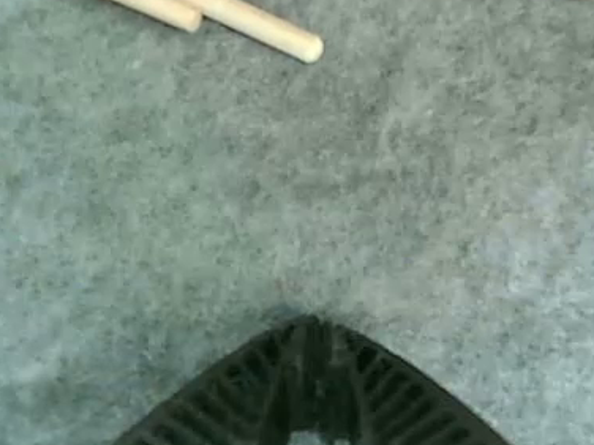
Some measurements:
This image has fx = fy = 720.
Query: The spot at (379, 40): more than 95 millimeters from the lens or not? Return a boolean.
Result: True
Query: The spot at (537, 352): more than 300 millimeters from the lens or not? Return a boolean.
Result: False
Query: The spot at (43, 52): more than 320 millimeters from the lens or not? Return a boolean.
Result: False
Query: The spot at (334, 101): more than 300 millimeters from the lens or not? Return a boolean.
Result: False
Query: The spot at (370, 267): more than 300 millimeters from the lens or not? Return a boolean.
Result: False
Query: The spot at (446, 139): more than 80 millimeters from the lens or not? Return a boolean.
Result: True
